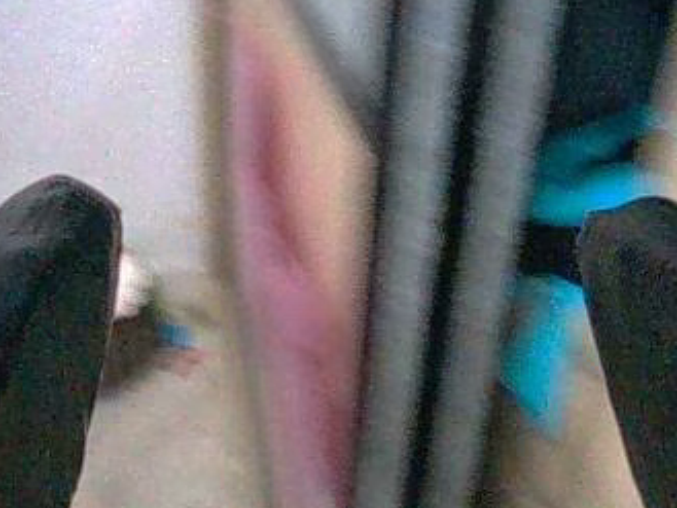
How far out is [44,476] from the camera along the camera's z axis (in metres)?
0.071

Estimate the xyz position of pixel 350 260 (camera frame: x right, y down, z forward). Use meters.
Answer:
(0.006, 0.003, 0.447)

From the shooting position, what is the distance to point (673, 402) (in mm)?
83

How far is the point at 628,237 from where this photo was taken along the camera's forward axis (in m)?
0.092

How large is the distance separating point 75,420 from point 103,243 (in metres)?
0.019

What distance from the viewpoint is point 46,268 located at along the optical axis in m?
0.072

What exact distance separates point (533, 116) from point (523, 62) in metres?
0.026

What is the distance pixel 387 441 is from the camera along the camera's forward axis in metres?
0.460

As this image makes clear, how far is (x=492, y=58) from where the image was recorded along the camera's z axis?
33.7 cm

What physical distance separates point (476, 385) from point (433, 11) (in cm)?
20.9

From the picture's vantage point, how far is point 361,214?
413 mm

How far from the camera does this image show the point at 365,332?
434mm

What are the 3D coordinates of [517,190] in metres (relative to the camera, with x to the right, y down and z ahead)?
(0.079, -0.029, 0.375)

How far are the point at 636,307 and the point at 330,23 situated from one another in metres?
0.391

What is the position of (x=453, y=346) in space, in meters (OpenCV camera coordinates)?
(0.057, 0.046, 0.429)

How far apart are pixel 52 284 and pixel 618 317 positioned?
6.0 cm

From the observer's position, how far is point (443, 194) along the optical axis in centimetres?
37.1
